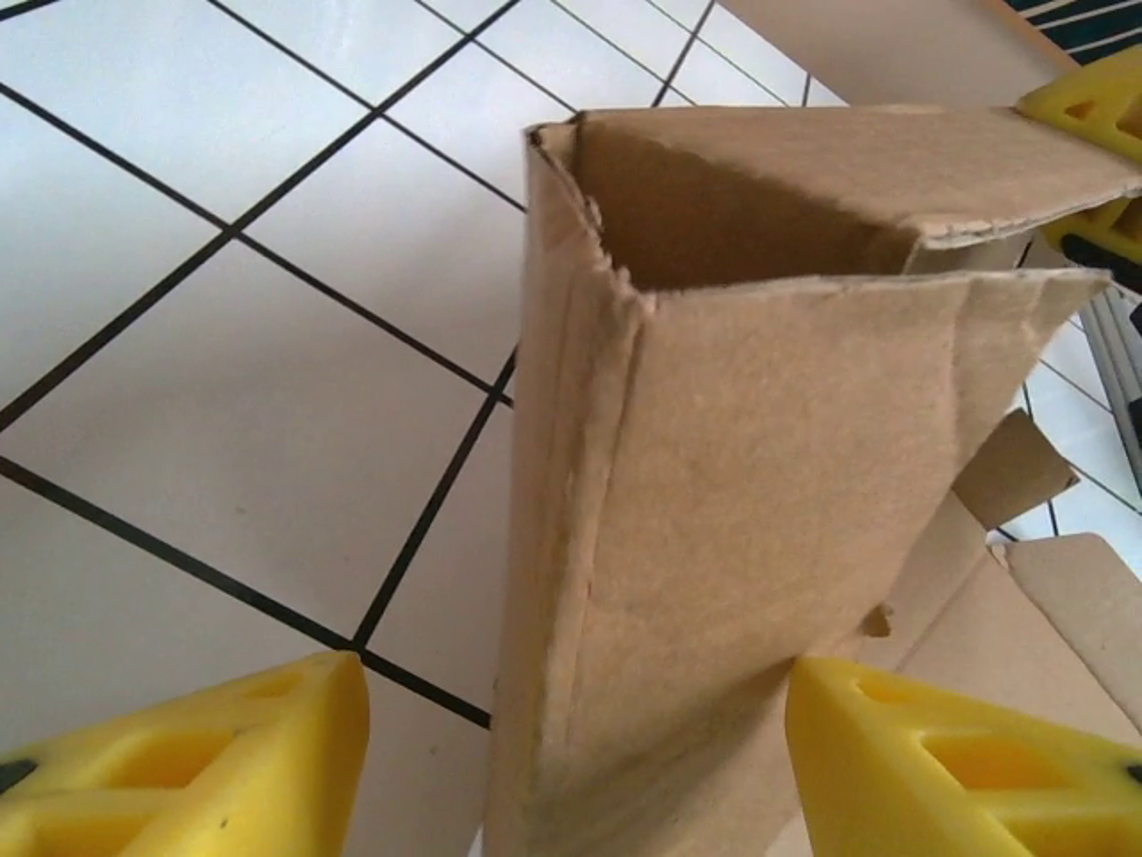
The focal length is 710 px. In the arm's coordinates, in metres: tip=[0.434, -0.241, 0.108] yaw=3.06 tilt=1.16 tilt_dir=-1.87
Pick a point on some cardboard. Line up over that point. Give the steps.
Cardboard: at (775, 352)
Going straight down, the gripper lands at: (388, 806)
Offset right in the image ≈ -0.009 m (as if seen from straight overhead; perspective puts the point's pixel right of the landing spot)
Offset up in the image ≈ 0.011 m
Image right, in the arm's axes = (cos(yaw), sin(yaw)) = (cos(3.06), sin(3.06)) = (-0.997, 0.082)
Image up, in the arm's axes = (-sin(yaw), cos(yaw)) = (-0.082, -0.997)
Move = offset right × image right + offset up × image up = -0.009 × (-0.997, 0.082) + 0.011 × (-0.082, -0.997) = (0.008, -0.012) m
New position = tip + move = (0.434, -0.241) + (0.008, -0.012) = (0.442, -0.253) m
Length of the move = √(0.008² + (-0.012)²) = 0.014 m
Lined up before moving (within 0.02 m)? 0.014 < 0.02, so yes
